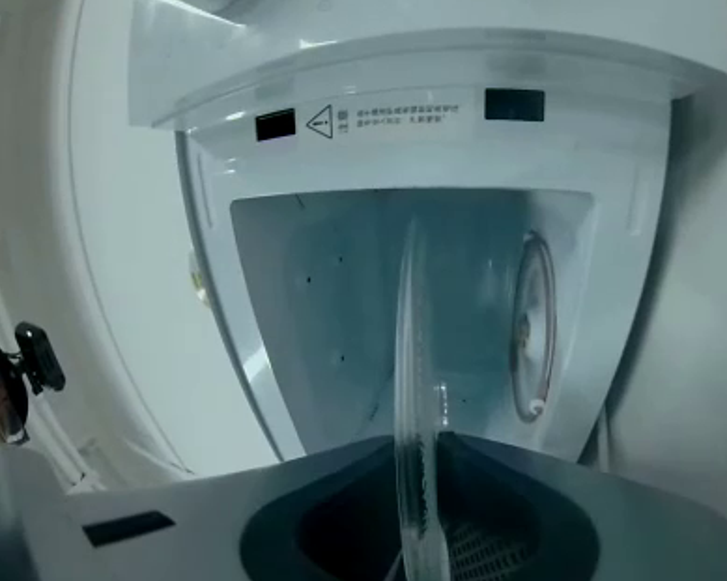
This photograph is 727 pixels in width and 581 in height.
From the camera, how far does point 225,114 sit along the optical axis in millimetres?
120

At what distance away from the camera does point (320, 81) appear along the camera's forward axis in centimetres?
9.7

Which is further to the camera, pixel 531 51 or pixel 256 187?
pixel 256 187

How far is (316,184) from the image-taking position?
4.72 inches

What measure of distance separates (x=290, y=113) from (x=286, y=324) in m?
0.13

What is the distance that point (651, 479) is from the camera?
3.54 inches

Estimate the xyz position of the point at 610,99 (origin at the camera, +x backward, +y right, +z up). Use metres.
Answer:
(-0.062, 0.080, 0.068)

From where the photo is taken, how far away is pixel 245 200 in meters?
0.15

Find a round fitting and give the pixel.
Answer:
[535,331]

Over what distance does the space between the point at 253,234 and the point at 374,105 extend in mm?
102

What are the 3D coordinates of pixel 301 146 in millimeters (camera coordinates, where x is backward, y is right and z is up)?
(-115, -28, 60)

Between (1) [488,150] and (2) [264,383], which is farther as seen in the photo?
(2) [264,383]

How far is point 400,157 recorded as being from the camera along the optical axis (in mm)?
102

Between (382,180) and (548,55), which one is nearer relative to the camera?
(548,55)

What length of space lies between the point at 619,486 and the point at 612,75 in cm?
12.9

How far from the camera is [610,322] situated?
0.10 meters

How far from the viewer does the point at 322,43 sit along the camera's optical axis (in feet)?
0.26

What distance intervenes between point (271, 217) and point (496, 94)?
143mm
